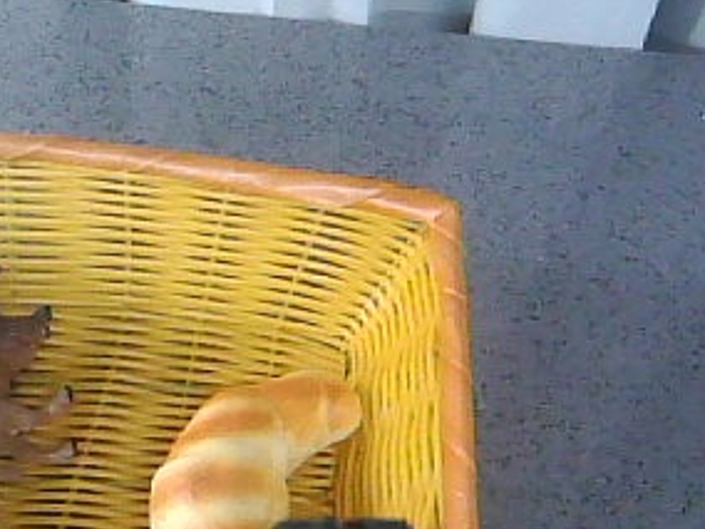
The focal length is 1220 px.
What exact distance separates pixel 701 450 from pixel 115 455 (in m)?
0.242

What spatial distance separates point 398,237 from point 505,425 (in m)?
0.091

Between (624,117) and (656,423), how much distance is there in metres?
0.189

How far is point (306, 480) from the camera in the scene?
465 millimetres

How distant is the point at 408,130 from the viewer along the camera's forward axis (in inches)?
24.06

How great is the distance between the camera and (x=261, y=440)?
0.437 metres

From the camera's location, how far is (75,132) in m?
0.578

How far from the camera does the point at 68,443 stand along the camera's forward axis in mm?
459

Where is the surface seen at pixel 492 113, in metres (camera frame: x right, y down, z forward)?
(0.072, -0.077, 0.628)

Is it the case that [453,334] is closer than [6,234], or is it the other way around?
[453,334]

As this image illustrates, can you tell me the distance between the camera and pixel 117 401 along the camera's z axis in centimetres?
47.9

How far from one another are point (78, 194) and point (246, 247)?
0.070 meters

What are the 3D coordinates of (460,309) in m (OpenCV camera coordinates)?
(0.041, 0.017, 0.463)

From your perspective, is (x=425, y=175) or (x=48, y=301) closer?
(x=48, y=301)

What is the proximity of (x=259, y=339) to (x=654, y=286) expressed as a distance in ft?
0.623

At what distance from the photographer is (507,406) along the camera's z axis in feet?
1.682

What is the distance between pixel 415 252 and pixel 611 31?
240 millimetres

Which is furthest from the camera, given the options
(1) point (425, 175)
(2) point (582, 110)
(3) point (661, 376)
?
(2) point (582, 110)

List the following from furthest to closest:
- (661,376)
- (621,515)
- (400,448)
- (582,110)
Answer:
(582,110), (661,376), (621,515), (400,448)

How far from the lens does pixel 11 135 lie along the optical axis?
479mm

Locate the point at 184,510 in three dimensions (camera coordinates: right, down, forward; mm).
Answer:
(-57, 84, 414)

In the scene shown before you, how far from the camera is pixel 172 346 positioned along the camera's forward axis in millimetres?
499

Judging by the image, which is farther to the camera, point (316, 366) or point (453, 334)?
point (316, 366)
